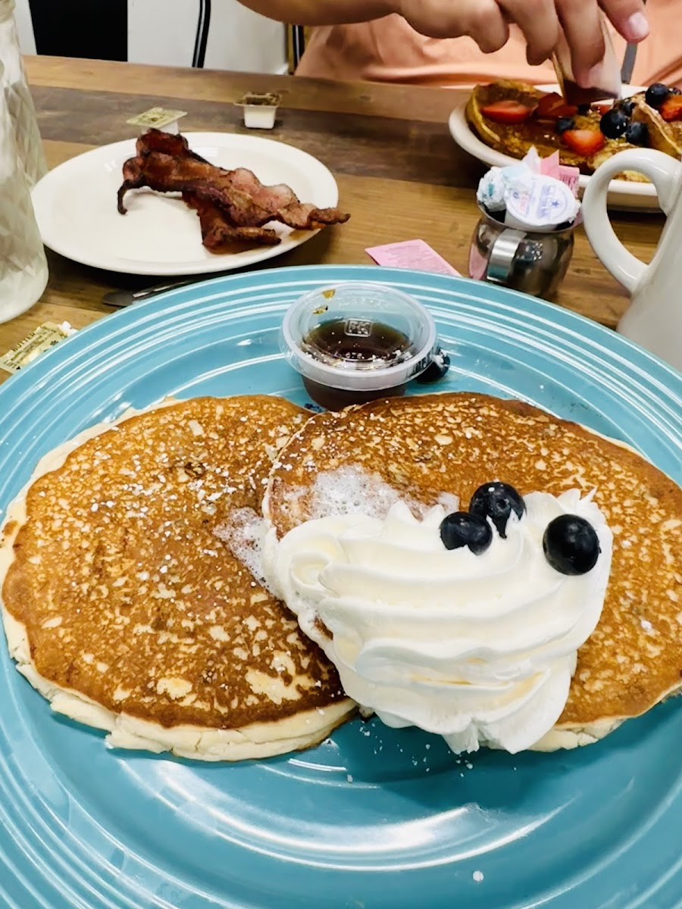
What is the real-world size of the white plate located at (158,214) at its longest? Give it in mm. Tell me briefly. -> Probably 169mm.
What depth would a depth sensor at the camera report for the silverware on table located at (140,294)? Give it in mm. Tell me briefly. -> 525mm.
